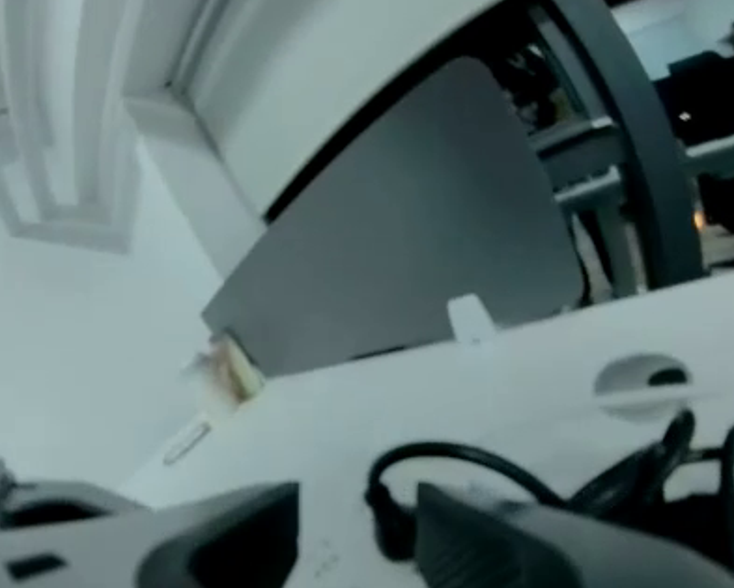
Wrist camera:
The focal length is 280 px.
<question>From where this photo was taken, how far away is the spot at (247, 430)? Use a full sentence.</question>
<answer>Along the camera's viewing axis, the spot at (247, 430) is 42.9 cm out.</answer>
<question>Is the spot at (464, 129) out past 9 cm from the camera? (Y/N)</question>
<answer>Y</answer>
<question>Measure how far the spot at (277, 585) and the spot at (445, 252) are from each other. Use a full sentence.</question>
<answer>The direct distance between the spot at (277, 585) and the spot at (445, 252) works out to 28.8 cm.</answer>
